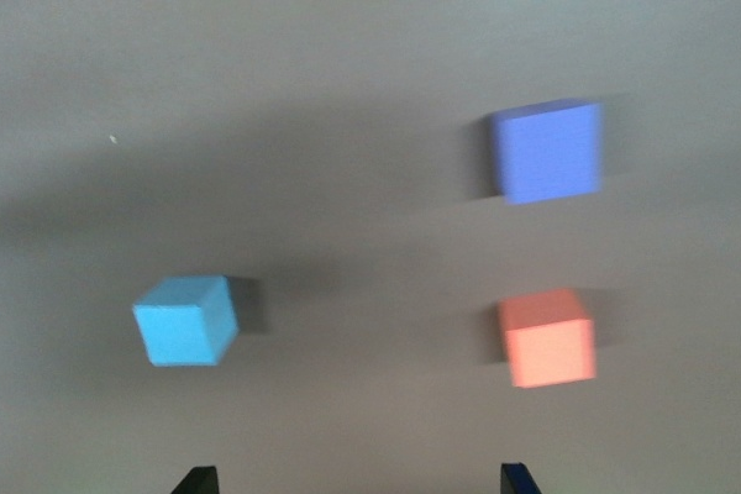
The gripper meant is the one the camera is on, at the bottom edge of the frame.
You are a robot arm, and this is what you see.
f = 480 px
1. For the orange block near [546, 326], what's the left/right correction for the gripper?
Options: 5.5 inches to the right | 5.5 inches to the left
5.5 inches to the right
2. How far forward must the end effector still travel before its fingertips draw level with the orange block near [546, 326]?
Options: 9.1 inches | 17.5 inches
9.1 inches
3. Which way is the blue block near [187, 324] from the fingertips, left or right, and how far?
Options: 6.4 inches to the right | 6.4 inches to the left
6.4 inches to the left
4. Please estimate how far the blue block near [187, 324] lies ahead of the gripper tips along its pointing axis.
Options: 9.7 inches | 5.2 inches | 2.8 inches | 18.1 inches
9.7 inches
